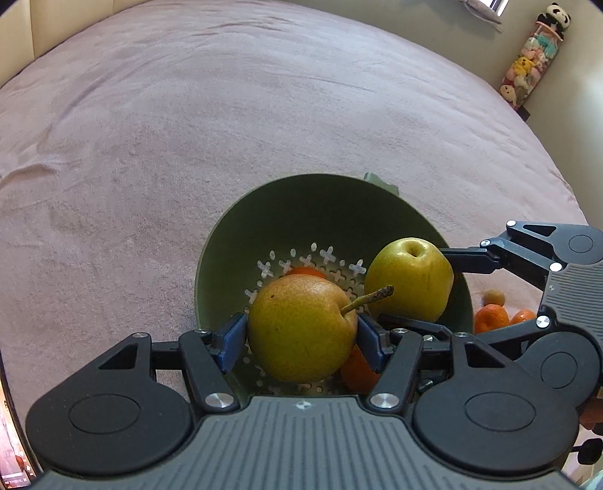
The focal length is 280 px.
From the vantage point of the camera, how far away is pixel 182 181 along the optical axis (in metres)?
0.268

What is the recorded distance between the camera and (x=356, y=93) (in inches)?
18.63

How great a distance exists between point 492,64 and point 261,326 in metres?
2.570

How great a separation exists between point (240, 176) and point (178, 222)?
3.36 inches

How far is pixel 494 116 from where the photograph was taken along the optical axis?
70.5 cm

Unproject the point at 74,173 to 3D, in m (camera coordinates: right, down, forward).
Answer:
(-0.268, -0.093, 0.239)

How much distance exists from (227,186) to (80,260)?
0.544 ft

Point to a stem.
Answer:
[367,299]

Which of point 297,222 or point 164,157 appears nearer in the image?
point 297,222

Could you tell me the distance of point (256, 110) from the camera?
0.366 m

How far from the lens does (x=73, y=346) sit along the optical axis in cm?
16.1

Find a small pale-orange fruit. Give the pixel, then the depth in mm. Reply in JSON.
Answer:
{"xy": [494, 297], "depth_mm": 268}

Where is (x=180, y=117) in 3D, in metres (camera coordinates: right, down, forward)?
(-0.167, -0.184, 0.325)

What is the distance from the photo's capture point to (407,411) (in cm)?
5.8

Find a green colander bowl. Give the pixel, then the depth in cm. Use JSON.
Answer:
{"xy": [301, 203], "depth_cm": 21.7}

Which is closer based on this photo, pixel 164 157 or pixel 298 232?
pixel 298 232

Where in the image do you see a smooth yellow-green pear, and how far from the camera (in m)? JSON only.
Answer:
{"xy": [408, 277], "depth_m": 0.153}

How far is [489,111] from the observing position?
2.365 ft

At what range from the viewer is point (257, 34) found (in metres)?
0.575

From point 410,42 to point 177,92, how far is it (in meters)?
1.220

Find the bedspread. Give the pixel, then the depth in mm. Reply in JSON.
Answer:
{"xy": [188, 132], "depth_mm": 310}

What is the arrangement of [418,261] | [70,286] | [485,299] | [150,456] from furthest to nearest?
[485,299], [70,286], [418,261], [150,456]
